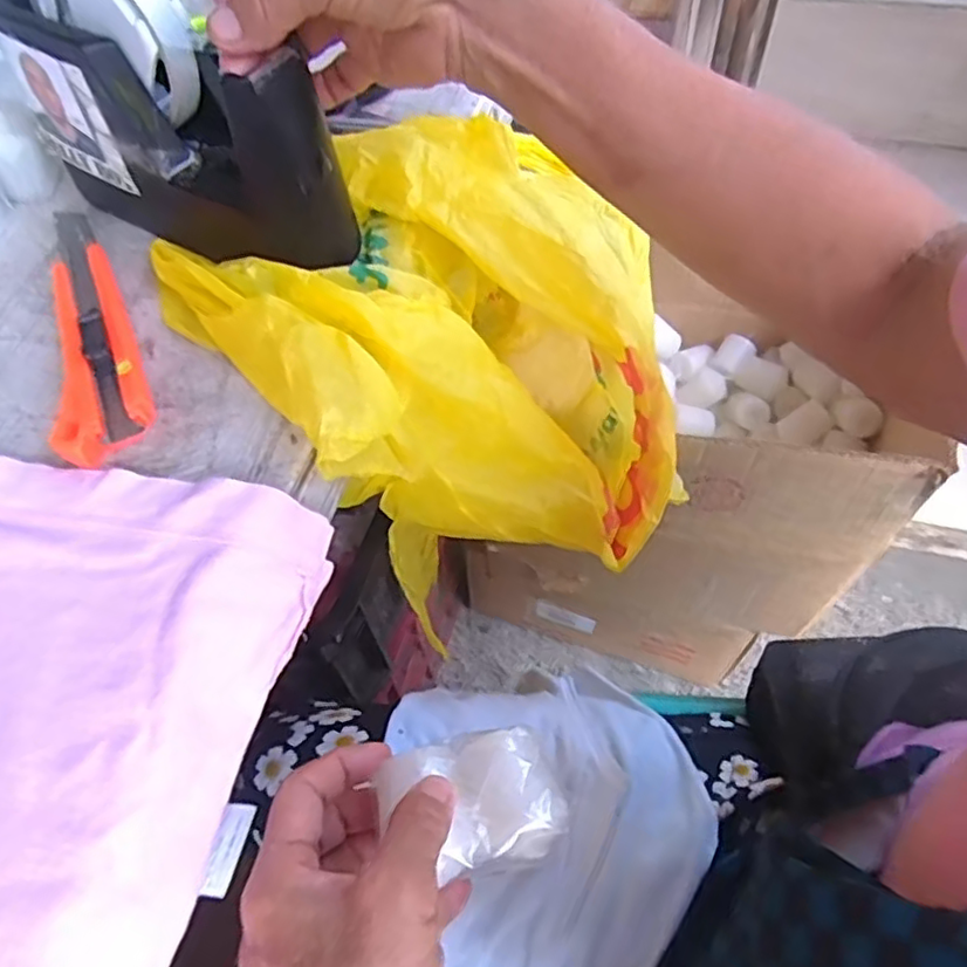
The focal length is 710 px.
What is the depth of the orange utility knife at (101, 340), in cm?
34.2
